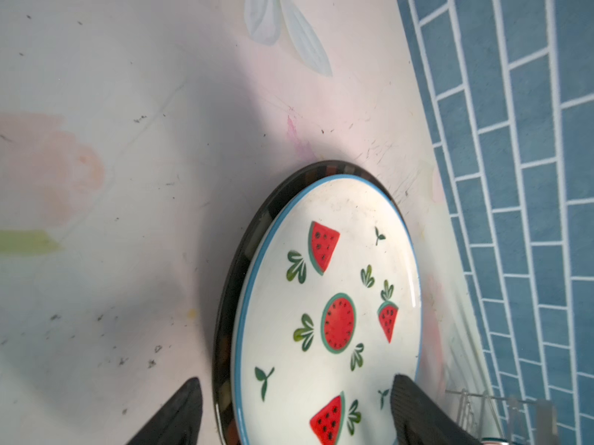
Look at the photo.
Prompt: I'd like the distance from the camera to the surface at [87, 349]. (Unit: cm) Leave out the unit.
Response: 9.9

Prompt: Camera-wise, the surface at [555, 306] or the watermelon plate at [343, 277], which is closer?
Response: watermelon plate at [343, 277]

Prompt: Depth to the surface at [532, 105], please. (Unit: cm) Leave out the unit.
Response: 32.6

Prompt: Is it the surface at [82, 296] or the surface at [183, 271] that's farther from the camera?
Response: surface at [183, 271]

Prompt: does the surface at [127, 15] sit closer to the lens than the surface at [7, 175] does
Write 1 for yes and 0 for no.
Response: 0

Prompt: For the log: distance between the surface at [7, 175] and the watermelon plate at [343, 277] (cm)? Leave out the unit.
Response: 18.7

